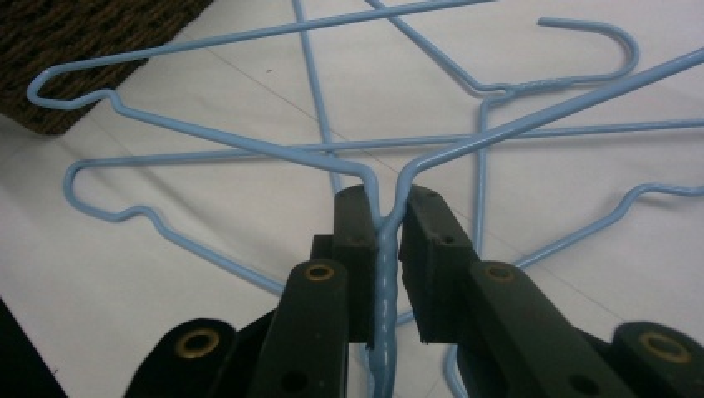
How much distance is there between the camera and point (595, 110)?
208 mm

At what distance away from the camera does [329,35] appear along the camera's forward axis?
25.5 centimetres

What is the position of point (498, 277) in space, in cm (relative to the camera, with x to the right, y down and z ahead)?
(2.9, 1.5, 7.0)

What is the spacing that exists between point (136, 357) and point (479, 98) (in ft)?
0.79

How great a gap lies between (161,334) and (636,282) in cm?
23.9

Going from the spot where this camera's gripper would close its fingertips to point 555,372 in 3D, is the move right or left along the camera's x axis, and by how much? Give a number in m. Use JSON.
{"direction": "right", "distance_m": 0.018}

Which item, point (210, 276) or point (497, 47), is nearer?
point (210, 276)

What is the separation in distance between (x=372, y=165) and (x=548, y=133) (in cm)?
10.2

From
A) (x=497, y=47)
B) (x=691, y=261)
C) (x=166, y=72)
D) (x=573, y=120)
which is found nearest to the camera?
(x=691, y=261)

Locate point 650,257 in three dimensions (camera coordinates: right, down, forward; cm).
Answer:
(14.6, 2.8, 17.4)

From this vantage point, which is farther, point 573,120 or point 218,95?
point 218,95

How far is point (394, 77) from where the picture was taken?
0.770 ft

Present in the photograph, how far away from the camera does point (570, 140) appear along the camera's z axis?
0.20 metres

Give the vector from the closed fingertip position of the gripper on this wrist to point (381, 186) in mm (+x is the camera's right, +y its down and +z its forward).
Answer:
(8, -16, 94)

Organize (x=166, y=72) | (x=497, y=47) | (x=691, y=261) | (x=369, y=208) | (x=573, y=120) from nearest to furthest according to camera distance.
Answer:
(x=369, y=208), (x=691, y=261), (x=573, y=120), (x=497, y=47), (x=166, y=72)

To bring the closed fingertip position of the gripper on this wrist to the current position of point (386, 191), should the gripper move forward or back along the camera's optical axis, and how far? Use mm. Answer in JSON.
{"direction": "forward", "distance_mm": 93}

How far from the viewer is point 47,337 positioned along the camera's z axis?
0.20 m

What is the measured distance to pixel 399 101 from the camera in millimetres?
227

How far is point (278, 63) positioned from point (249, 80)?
23 mm

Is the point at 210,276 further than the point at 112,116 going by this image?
No

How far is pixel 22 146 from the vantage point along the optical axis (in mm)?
250

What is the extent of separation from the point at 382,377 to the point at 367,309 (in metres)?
0.02

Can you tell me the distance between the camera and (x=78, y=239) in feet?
0.71

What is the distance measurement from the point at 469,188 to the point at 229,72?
18.1cm

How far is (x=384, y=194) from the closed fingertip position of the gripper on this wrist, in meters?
0.09

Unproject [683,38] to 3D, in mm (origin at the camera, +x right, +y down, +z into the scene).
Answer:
(202, -98, 219)

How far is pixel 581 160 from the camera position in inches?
7.78
